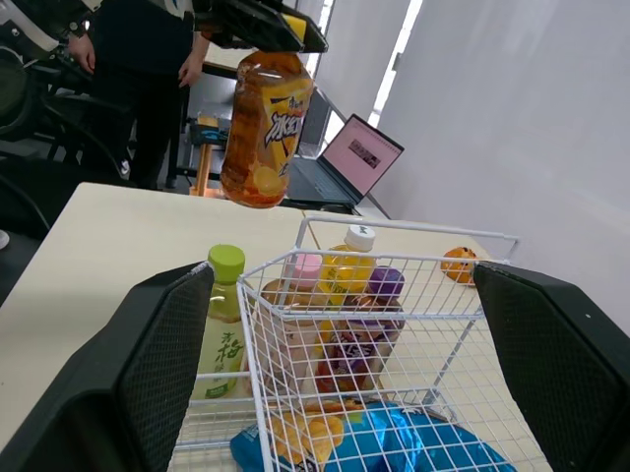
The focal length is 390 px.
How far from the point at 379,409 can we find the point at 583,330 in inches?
10.10

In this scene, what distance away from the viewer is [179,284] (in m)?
0.079

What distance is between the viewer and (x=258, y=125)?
0.290 metres

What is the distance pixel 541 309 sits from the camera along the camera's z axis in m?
0.073

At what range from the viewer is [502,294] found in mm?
90

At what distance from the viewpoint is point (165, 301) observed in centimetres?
7.1

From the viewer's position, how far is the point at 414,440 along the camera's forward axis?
0.901 ft

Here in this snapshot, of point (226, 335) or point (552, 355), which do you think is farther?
point (226, 335)

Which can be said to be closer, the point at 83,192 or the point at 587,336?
the point at 587,336

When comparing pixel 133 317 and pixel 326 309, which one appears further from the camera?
pixel 326 309

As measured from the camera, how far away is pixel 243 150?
0.995 feet

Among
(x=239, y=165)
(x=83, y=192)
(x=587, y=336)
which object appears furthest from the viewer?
(x=83, y=192)

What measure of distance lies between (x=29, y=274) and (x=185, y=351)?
0.513 m

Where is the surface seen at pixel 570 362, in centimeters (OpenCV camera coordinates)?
(4.4, 2.1, 6.5)

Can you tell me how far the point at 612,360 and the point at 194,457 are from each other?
1.171ft

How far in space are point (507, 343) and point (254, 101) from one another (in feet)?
0.805

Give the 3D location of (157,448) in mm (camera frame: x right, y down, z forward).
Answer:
(-28, 37, 67)

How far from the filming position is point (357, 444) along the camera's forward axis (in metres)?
0.254

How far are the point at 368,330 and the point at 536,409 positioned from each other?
279 mm

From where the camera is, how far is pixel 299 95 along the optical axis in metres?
0.287

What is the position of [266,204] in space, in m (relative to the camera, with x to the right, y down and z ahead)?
(-0.043, -0.031, 0.336)

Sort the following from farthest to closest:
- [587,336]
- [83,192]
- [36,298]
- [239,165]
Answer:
[83,192] > [36,298] > [239,165] > [587,336]

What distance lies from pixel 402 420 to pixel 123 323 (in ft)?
0.897
